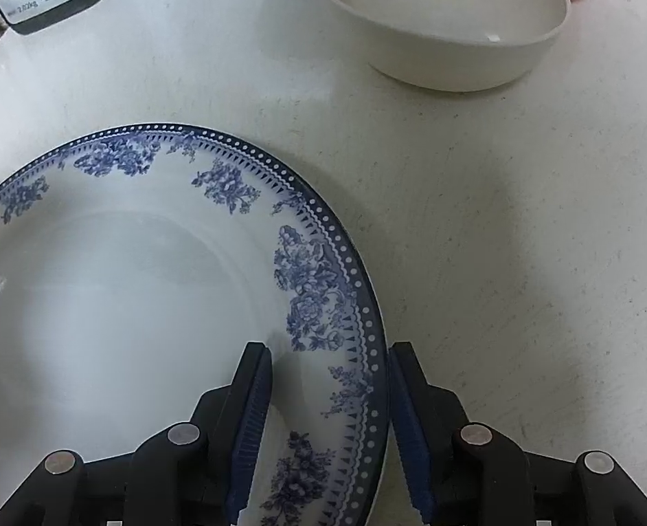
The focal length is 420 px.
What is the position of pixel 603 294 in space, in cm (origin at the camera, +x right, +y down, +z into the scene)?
(11.5, 1.5, 14.7)

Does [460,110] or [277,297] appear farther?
[460,110]

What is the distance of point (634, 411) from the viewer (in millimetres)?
126

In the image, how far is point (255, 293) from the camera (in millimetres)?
140

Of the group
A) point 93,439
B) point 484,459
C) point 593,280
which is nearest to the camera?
point 484,459

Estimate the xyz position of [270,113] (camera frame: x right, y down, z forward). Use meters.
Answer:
(-0.026, -0.072, 0.196)

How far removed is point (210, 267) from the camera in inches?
5.91

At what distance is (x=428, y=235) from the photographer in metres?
0.164

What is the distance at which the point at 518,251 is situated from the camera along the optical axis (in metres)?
0.158

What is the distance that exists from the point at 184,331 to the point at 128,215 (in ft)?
0.191

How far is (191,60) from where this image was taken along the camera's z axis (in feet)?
0.721

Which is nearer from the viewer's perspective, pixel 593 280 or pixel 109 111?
pixel 593 280

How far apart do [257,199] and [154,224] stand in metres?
0.048

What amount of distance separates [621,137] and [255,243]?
7.70 inches

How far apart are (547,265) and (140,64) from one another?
9.78 inches

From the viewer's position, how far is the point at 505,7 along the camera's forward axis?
191 mm

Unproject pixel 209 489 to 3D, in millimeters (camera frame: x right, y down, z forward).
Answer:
(-21, 42, 69)

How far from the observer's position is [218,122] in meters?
0.196

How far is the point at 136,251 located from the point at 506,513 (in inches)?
6.03

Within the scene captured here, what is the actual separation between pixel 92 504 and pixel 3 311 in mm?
132

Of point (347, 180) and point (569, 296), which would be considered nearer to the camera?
point (569, 296)

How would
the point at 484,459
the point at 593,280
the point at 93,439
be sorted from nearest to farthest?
the point at 484,459
the point at 93,439
the point at 593,280

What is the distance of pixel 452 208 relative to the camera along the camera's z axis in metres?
0.168
